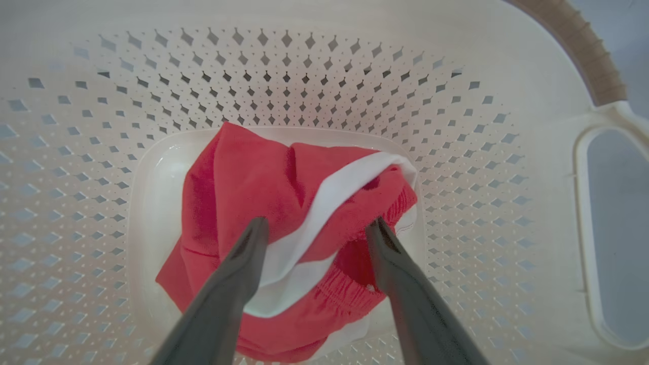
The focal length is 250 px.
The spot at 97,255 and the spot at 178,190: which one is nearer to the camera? Measured from the camera, the closer of the spot at 97,255 and the spot at 178,190 is the spot at 97,255.
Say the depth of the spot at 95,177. The photo places the spot at 95,177 at a depth of 0.144 m.
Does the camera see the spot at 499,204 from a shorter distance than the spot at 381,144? Yes.
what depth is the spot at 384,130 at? The camera sees the spot at 384,130 at a depth of 0.184 m.
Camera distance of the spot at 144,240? The spot at 144,240 lies at roughly 0.178 m from the camera.
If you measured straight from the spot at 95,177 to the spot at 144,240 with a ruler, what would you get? The segment joining the spot at 95,177 and the spot at 144,240 has a length of 0.058 m.
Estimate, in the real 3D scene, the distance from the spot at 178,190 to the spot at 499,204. The spot at 178,190 and the spot at 499,204 are 0.217 m apart.
